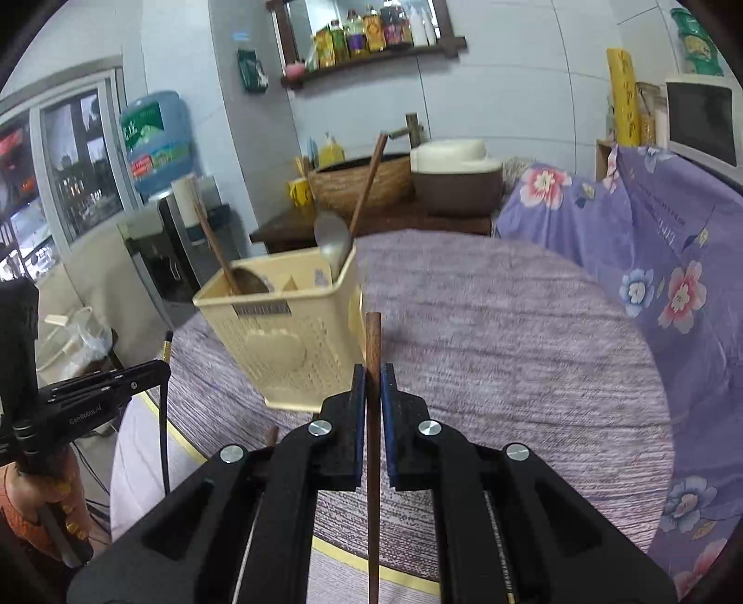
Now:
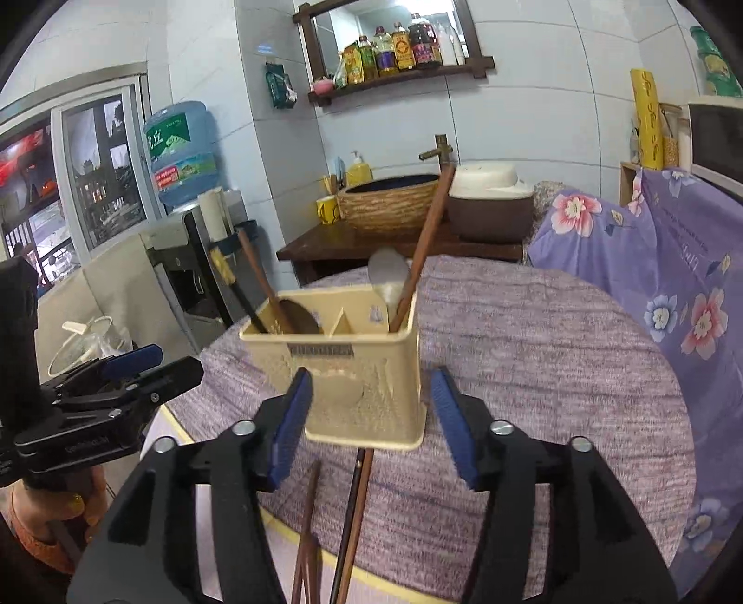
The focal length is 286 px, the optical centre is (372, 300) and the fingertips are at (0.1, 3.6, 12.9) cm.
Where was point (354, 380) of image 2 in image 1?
[296, 340]
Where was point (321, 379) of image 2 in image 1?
[267, 340]
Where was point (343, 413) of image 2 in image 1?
[293, 377]
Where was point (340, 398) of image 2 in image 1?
[287, 360]
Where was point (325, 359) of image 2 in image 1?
[267, 318]
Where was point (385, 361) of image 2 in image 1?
[320, 317]
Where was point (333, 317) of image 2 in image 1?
[281, 282]
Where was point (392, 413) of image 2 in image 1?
[336, 374]
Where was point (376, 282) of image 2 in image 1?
[321, 246]
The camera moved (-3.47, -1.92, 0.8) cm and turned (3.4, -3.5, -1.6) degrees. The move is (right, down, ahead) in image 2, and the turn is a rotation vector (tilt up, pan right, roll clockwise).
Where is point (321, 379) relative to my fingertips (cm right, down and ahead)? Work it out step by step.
In image 1: (267, 340)
Lens distortion: too large to triangulate
Estimated depth ≈ 22.0 cm
Right of the camera ≈ -4.1 cm
Down from the camera ≈ 6.3 cm
Offset = (right, down, depth) - fingertips = (-4.1, 6.3, 22.0) - (0.1, 3.6, 12.9) = (-4.2, 2.7, 9.1) cm
Between the fingers? no
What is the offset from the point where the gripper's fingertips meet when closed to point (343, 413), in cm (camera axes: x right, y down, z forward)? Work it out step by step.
In image 1: (293, 377)
Lens distortion: too large to triangulate
Estimated depth ≈ 24.7 cm
Right of the camera ≈ -2.6 cm
Down from the camera ≈ 10.4 cm
Offset = (right, down, depth) - fingertips = (-2.6, 10.4, 24.7) - (0.1, 3.6, 12.9) = (-2.7, 6.8, 11.8) cm
Between the fingers? no
